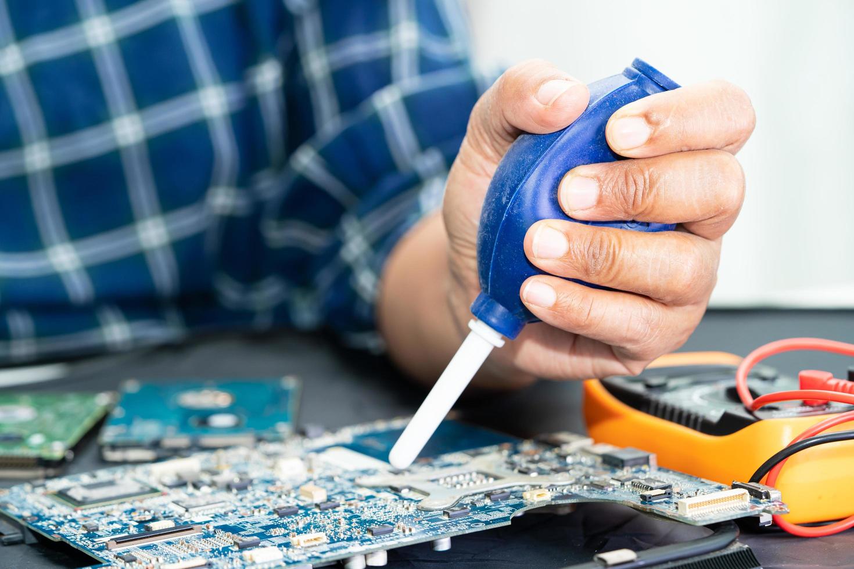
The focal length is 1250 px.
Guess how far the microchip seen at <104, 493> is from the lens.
41.4 cm
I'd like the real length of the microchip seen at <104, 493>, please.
3.4 cm
